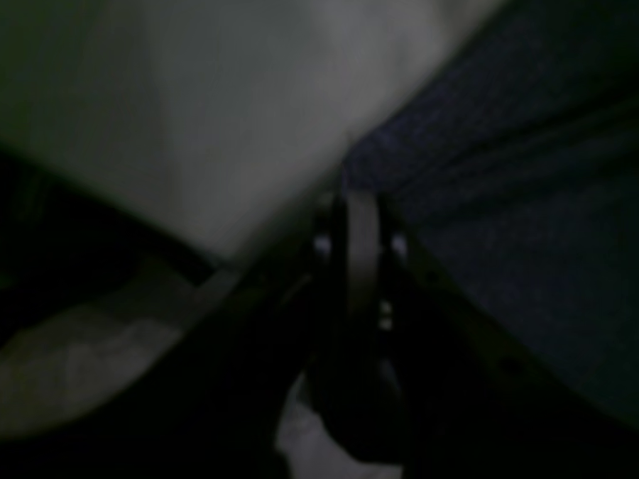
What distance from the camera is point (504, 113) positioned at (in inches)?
6.81

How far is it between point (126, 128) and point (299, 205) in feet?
0.276

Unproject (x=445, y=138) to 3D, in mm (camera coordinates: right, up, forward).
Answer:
(58, 47, 173)

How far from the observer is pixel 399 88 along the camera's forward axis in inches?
7.05

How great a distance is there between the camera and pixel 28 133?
0.180 metres

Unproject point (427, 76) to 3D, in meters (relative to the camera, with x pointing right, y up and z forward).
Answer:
(0.051, 0.077, 0.178)

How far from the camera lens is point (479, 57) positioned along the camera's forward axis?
0.578 ft

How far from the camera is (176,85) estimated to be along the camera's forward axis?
6.95 inches

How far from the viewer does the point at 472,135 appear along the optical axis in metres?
0.174

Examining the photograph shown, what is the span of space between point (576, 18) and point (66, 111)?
23.9 centimetres

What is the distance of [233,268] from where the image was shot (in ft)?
0.646

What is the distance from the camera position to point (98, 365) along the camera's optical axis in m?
0.989

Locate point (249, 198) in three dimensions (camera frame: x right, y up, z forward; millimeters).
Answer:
(-33, 20, 188)

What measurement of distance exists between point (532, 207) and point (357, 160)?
0.296 feet

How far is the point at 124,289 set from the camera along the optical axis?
967mm

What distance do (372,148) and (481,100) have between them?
0.054m

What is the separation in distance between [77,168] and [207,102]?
2.63 inches

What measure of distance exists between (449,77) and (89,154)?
6.68 inches
